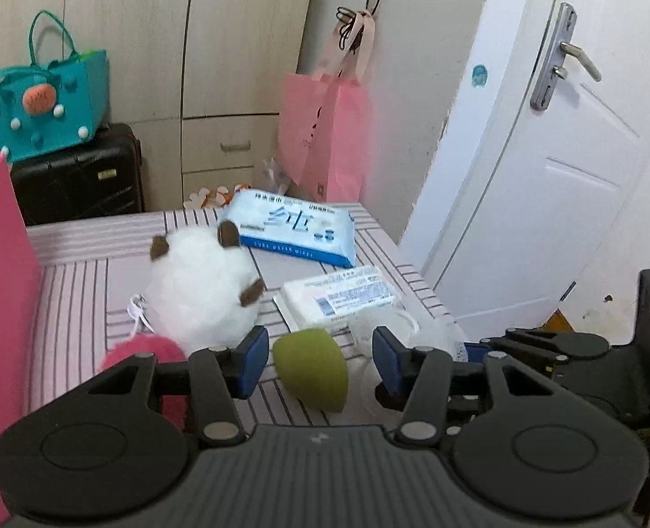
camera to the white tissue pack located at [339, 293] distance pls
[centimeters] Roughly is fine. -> Approximately 24cm.
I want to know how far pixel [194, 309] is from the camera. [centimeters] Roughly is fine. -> Approximately 17cm.
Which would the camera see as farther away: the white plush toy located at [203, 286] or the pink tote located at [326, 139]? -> The pink tote.
